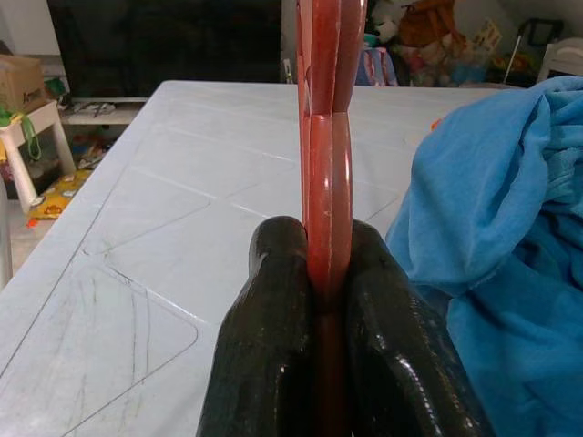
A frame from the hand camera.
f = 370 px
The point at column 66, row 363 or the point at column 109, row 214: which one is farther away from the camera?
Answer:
point at column 109, row 214
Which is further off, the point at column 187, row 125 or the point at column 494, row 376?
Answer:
point at column 187, row 125
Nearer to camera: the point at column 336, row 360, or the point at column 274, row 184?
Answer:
point at column 336, row 360
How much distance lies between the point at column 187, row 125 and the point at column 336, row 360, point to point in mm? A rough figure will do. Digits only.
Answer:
497
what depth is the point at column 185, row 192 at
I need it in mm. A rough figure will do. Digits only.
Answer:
335
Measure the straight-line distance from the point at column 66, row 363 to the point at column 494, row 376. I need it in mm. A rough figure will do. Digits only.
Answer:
197
